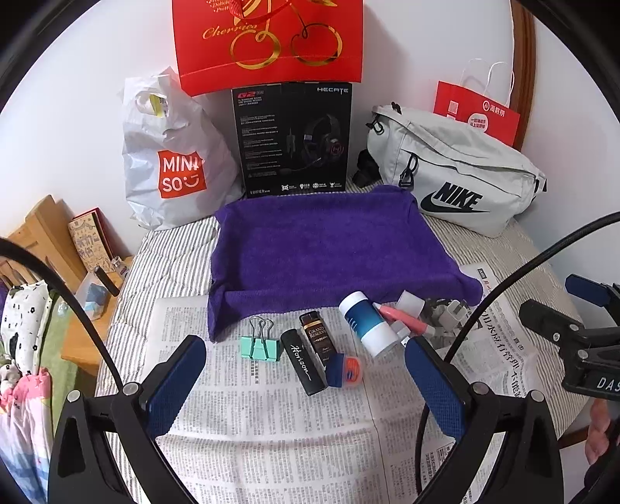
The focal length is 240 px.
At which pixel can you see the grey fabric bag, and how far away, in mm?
(457, 175), 345 mm

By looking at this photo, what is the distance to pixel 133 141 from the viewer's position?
0.270 metres

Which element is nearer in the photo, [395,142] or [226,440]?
[226,440]

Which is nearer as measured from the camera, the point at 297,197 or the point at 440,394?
the point at 440,394

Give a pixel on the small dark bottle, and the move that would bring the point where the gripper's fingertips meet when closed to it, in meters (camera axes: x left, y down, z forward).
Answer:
[317, 336], offset (-0.013, 0.042, 0.132)

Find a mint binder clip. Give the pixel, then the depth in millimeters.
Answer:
(260,341), 251 millimeters

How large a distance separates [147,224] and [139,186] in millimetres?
87

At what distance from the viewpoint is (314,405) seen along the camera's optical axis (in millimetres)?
216

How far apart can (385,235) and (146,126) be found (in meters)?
0.414

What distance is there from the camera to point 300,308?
292 mm

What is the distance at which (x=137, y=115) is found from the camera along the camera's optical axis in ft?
0.716

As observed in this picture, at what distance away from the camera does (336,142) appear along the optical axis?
1.319 ft

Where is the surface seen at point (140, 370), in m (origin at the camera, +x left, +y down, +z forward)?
(0.215, 0.131, 0.233)

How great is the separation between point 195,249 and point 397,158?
39.6 centimetres

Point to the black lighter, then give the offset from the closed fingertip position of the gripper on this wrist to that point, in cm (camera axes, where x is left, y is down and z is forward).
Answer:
(303, 361), offset (0.2, 6.4, 11.0)

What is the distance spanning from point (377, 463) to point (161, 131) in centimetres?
46.9

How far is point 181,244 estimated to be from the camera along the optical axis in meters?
0.390

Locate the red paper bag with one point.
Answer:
(267,43)

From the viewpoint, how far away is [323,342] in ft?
0.846

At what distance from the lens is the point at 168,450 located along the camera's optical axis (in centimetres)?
16.6

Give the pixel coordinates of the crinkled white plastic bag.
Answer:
[174, 155]

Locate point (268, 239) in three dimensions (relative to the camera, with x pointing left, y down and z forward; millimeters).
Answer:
(61, -48, 380)

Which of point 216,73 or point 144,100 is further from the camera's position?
point 216,73
